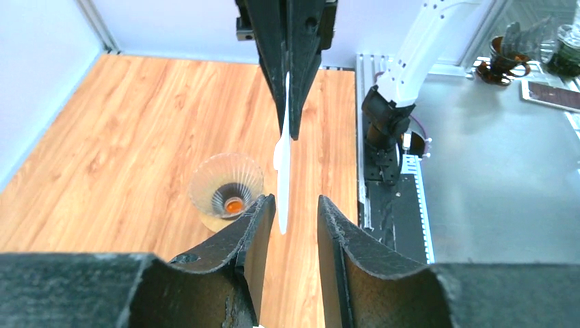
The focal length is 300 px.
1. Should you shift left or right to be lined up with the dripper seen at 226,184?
left
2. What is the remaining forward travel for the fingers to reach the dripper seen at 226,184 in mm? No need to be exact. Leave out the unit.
168
